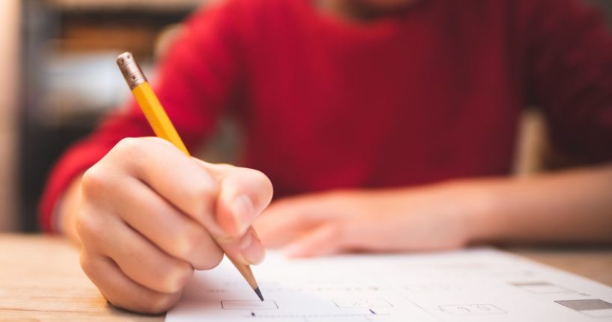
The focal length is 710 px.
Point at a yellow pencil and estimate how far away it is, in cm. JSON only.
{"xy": [164, 129], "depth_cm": 30.3}
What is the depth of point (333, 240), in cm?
42.7
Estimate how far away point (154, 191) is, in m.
0.281
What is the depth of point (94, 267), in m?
0.297
